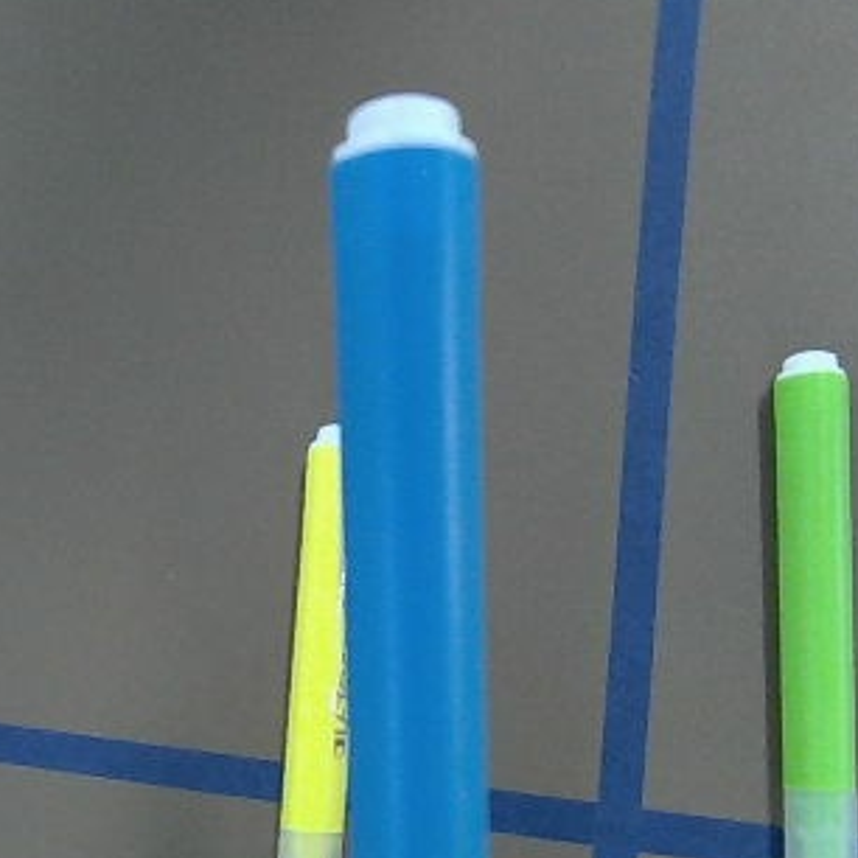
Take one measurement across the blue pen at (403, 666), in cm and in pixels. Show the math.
Real size ≈ 1.4 cm
Edges: (348, 668), (483, 664)
Apparent size = √((483 − 348)² + (668 − 664)²) = 135 px
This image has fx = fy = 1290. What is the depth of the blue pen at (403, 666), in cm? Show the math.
Depth = focal length × real size ÷ apparent size = 1290 × 1.4 ÷ 135 = 13.4 cm
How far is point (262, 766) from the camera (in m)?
0.315
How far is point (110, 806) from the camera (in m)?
0.323
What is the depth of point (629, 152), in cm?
31.0
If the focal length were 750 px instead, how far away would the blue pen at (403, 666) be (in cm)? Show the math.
Depth = focal length × real size ÷ apparent size = 750 × 1.4 ÷ 135 = 7.8 cm
